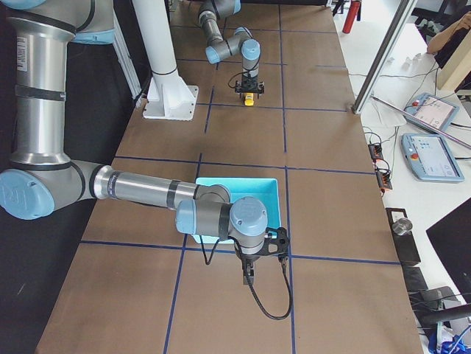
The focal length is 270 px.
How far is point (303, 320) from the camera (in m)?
0.89
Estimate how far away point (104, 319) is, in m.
0.89
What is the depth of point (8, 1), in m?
0.49
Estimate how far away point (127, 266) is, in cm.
98.7
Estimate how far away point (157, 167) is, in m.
1.24
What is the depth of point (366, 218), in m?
1.09
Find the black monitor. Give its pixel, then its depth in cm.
(450, 239), 90.9 cm
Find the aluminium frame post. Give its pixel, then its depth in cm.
(394, 33), 108.9 cm
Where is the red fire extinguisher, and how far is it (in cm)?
(349, 20), 204.9 cm
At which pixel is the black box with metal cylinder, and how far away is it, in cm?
(401, 225), 108.8 cm
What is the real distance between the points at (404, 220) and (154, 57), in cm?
126.5
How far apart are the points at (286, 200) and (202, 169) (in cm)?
40.0
